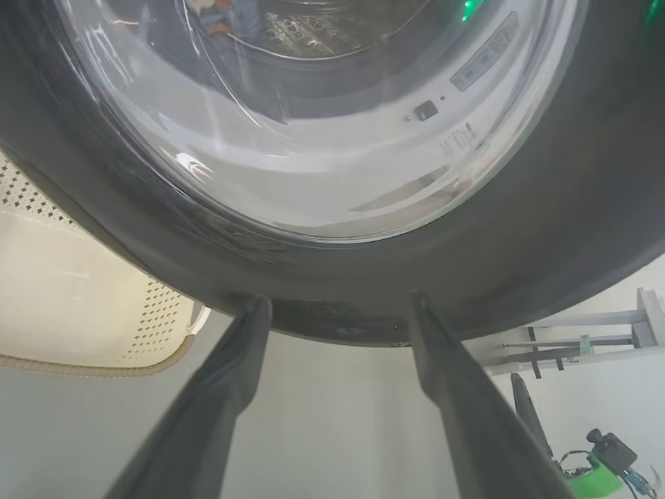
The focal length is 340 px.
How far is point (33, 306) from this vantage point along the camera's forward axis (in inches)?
16.80

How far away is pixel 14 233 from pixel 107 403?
0.796 feet

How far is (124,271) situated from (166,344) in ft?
0.472

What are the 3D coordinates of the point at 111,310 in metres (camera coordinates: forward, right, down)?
(0.491, -0.312, 0.086)

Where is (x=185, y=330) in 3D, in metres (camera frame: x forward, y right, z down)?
(0.452, -0.190, 0.106)

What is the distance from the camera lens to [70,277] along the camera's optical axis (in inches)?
18.36

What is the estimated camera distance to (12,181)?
1.219ft

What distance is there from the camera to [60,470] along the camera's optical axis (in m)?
0.382

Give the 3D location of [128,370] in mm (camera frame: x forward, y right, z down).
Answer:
(448, -262, 157)

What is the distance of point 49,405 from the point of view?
398 millimetres

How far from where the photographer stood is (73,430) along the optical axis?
405 millimetres

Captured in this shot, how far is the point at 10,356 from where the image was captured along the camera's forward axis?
1.270ft

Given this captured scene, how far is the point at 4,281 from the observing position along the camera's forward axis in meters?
0.412

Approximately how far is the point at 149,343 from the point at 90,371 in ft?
0.252

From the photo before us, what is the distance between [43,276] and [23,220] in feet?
0.246

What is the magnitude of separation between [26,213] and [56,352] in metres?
0.174

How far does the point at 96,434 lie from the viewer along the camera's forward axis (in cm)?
42.1
